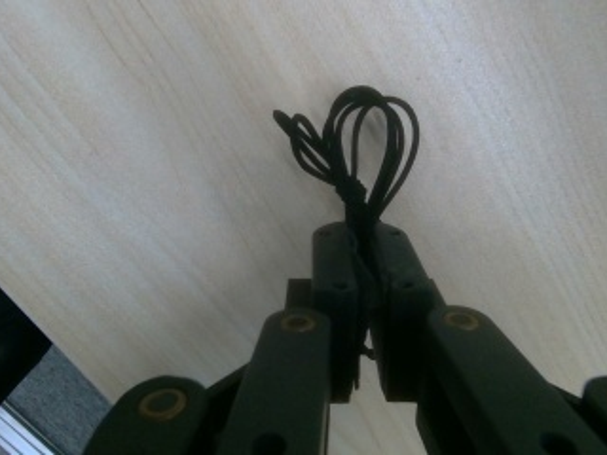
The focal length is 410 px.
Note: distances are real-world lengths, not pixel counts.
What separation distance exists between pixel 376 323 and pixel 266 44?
0.075 m

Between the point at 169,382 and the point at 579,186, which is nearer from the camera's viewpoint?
the point at 169,382

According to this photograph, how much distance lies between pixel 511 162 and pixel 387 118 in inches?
1.50

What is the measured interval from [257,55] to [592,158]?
0.324 ft

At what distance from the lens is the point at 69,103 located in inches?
4.41

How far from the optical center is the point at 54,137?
115 millimetres

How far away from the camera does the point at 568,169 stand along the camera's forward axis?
116 millimetres

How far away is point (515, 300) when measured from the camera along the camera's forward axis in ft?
0.430

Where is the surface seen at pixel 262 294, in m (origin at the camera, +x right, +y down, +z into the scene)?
(-0.013, 0.022, 0.132)

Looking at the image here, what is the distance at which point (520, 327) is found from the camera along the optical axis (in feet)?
0.443

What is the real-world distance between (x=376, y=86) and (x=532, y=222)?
2.48 inches

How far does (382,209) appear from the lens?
0.105m

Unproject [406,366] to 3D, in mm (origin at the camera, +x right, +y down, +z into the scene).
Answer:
(20, 27, 79)

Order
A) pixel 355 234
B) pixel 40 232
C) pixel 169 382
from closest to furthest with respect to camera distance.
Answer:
1. pixel 169 382
2. pixel 355 234
3. pixel 40 232

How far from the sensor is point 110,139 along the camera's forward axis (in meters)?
0.115

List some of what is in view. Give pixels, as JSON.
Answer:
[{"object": "coiled black cord", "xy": [357, 143]}]

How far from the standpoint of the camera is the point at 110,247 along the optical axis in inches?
4.99

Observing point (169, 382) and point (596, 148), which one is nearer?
point (169, 382)
